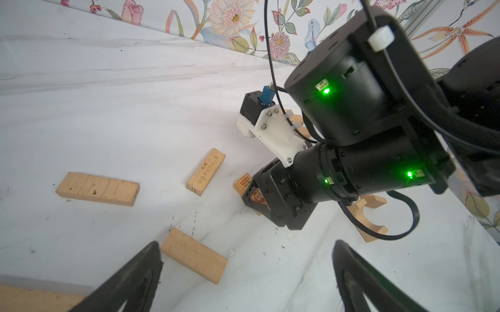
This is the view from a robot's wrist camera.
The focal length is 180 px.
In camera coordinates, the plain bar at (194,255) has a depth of 20.1 centimetres.
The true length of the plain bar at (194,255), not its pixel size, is 7.5 centimetres.
